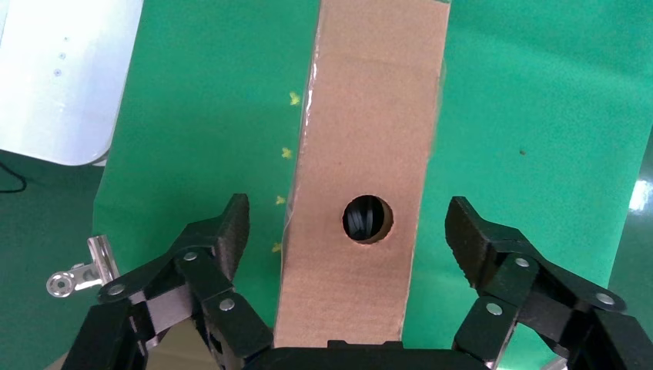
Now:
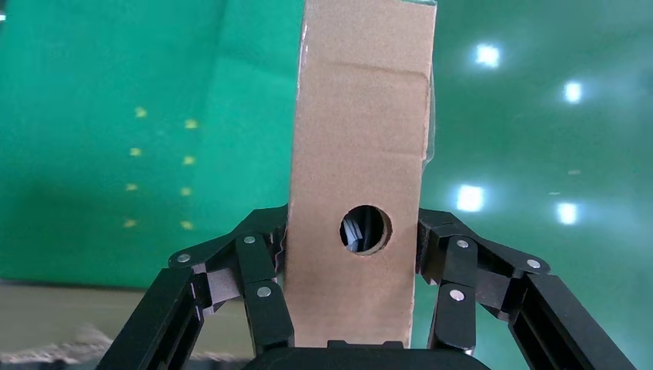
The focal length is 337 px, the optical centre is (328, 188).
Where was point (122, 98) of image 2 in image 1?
[264, 77]
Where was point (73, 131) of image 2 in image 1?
[208, 123]
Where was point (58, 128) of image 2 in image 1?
[193, 119]
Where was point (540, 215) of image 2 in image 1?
out of view
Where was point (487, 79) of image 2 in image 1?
out of view
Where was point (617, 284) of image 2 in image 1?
out of view
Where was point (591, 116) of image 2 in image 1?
out of view
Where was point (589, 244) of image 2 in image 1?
out of view
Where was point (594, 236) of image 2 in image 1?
out of view
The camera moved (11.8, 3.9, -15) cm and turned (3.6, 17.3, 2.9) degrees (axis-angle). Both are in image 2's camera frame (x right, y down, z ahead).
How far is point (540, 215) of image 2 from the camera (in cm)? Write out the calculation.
In image 1: out of view, so can't triangulate
Estimated depth ≈ 71.7 cm
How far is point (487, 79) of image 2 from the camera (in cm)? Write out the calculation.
In image 1: out of view, so can't triangulate
Estimated depth ≈ 68.5 cm
